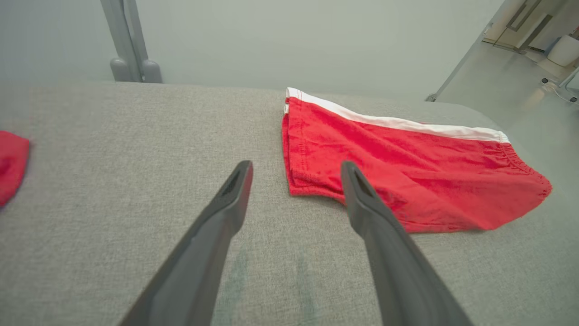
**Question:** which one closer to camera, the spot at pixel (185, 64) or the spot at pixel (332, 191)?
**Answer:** spot at pixel (332, 191)

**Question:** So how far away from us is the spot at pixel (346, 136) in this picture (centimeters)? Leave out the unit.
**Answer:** 26.4

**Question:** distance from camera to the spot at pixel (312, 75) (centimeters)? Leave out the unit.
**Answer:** 64.0

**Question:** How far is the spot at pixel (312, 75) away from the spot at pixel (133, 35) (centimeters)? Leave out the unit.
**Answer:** 45.0

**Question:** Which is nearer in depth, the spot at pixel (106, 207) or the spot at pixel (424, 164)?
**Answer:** spot at pixel (106, 207)

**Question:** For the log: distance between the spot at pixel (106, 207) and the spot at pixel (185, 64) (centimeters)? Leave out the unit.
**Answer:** 49.5

